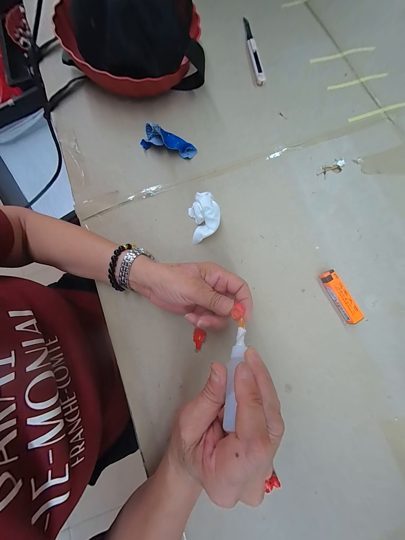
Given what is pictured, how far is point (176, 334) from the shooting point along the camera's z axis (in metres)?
0.268

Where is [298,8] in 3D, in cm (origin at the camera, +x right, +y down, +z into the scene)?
(21.5, -58.5, 41.4)

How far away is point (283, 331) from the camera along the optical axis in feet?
0.879

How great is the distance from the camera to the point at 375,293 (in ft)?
0.925

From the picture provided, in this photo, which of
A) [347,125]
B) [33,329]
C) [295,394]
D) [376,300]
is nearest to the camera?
[33,329]

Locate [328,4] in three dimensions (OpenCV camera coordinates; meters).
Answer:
(0.284, -0.597, 0.417)

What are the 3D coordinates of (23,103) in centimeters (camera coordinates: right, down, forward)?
(-54.1, -50.1, 55.9)

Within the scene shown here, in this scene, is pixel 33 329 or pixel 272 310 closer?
pixel 33 329

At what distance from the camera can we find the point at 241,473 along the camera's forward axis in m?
0.109

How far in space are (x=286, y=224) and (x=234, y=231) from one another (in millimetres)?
88

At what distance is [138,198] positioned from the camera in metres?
0.307

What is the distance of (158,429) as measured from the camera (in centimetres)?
24.7

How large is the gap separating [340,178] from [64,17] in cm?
54.8

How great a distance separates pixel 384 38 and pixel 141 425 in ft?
2.772

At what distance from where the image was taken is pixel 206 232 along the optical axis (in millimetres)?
275

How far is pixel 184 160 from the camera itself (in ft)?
1.055

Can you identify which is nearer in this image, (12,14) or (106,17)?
(106,17)

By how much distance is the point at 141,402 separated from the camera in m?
0.262

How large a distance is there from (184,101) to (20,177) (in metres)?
0.658

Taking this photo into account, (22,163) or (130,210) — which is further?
(22,163)

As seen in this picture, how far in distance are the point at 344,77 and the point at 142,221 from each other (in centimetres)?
49.6

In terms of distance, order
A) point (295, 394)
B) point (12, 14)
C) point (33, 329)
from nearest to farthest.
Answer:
1. point (33, 329)
2. point (295, 394)
3. point (12, 14)

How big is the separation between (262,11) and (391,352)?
2.330ft
